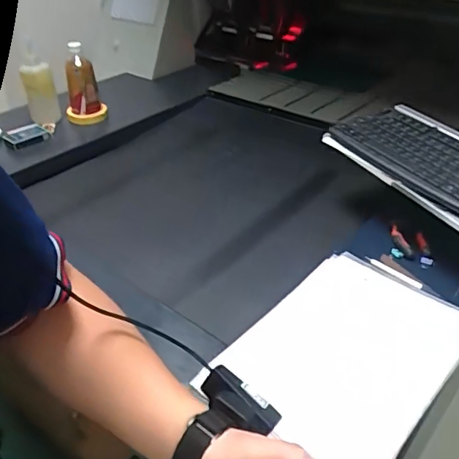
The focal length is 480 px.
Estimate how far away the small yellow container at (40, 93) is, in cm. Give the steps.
Endpoints: (33, 65), (47, 123)
True size ≈ 14.7 cm
Size in pixels = √((47 − 33)² + (123 − 65)²) = 60 px
Depth = focal length × true size / size in pixels = 480 × 14.7 / 60 = 117.6 cm
